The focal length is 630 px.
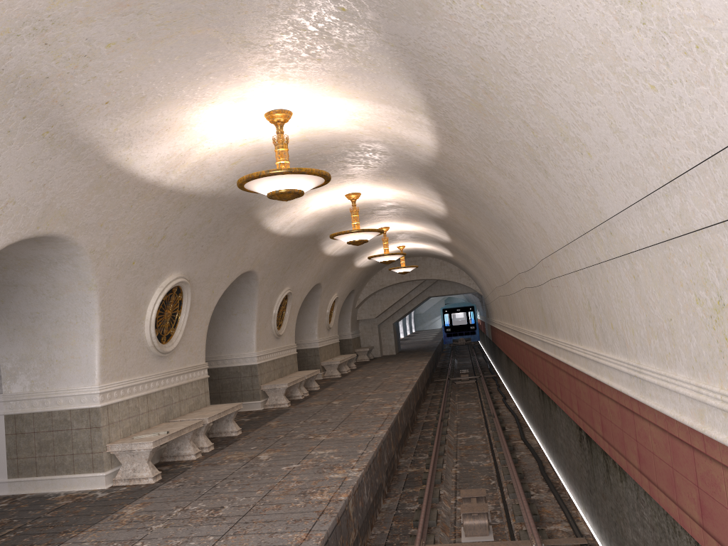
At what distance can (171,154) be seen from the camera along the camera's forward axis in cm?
687

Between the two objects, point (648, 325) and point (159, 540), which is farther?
point (159, 540)

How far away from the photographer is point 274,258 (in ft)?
42.8

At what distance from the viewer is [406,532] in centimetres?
797

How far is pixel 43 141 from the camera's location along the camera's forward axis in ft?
17.4

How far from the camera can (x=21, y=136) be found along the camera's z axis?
507 centimetres

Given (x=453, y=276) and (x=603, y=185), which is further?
(x=453, y=276)

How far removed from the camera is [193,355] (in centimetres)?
1042

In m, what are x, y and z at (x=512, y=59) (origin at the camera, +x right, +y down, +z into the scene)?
(0.83, -1.20, 3.53)

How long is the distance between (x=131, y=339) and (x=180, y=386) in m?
1.68

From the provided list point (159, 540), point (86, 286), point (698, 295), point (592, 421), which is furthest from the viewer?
point (86, 286)

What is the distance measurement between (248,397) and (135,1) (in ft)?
34.0

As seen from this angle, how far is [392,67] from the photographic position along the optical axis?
198 inches

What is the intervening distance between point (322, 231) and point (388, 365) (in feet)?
30.2

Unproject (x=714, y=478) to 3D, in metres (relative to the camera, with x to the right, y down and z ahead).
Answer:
(1.76, 1.04, 3.18)

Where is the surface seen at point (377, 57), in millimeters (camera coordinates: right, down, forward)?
(109, -1685, 4938)

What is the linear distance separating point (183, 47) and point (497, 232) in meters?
5.60

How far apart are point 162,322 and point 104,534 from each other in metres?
3.93

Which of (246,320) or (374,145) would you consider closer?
(374,145)

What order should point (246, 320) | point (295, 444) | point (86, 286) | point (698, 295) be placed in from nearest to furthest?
point (698, 295) < point (86, 286) < point (295, 444) < point (246, 320)

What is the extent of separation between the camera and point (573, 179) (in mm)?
4214

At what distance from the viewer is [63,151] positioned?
5.59 meters

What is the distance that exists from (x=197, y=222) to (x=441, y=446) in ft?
22.2
